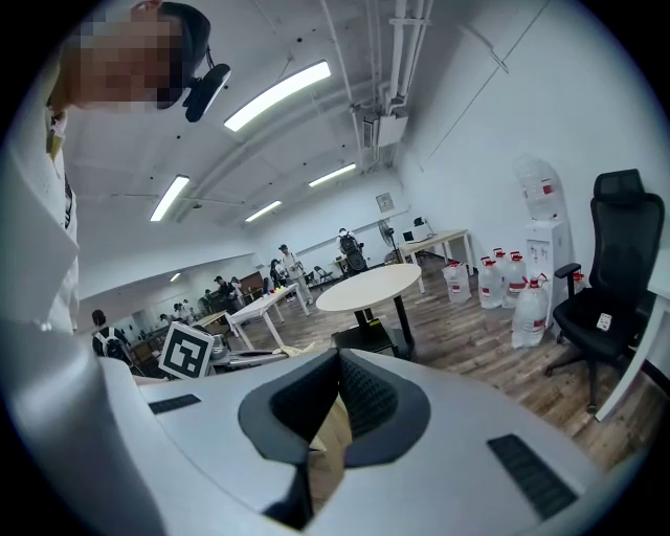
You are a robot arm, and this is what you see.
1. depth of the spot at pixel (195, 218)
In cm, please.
about 378.9 centimeters
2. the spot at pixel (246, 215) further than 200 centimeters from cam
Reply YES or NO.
YES
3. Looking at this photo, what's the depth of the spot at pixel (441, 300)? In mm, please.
about 2081 millimeters
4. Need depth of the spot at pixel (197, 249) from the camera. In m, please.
about 3.764 meters
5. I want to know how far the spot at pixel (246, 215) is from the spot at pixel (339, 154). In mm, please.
about 3923 millimeters
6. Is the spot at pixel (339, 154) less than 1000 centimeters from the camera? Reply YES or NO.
YES
